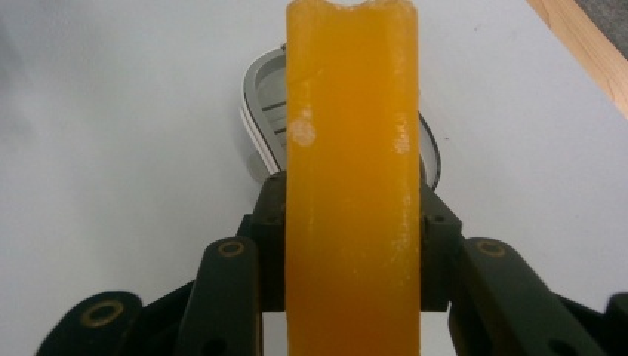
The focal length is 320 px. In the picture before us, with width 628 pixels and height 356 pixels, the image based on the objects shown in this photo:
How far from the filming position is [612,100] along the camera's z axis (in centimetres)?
25.0

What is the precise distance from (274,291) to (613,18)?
1382 mm

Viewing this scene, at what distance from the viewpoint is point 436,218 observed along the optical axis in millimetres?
80

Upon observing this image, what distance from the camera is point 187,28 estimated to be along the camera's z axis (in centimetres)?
25.0

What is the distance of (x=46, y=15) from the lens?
0.249m

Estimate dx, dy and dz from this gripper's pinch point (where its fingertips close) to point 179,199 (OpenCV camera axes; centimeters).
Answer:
(-10.0, 0.8, 10.8)

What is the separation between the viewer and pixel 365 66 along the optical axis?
7.3 centimetres

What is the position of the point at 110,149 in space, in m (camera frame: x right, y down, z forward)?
(-0.144, -0.020, 0.227)

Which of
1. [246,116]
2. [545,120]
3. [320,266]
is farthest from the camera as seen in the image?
[545,120]

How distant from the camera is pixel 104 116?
0.761ft

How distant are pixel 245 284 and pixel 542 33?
0.307 meters

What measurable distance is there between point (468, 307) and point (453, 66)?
0.226 meters

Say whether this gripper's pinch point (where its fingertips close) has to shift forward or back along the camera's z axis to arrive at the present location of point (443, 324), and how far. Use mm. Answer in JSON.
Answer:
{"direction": "forward", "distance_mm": 93}

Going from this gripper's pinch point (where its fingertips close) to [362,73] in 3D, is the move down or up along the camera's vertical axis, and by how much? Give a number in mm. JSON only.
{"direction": "up", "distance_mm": 30}

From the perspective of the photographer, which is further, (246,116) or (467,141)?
(467,141)

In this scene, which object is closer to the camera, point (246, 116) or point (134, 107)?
point (246, 116)

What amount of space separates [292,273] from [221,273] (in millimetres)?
17

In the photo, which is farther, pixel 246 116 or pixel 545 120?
pixel 545 120

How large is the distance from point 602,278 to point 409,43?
0.790 feet

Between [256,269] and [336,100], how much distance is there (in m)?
0.041

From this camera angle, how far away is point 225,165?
8.89 inches

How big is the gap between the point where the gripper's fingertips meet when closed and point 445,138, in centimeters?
15.4

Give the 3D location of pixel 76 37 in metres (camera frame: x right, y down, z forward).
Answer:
(-0.182, -0.107, 0.245)

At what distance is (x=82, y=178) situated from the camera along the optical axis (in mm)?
221

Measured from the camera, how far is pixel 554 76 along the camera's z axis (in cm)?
24.7

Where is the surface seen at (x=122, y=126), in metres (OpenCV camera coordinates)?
(-0.138, -0.037, 0.230)

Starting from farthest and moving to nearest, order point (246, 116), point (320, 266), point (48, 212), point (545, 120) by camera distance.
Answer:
point (545, 120), point (48, 212), point (246, 116), point (320, 266)
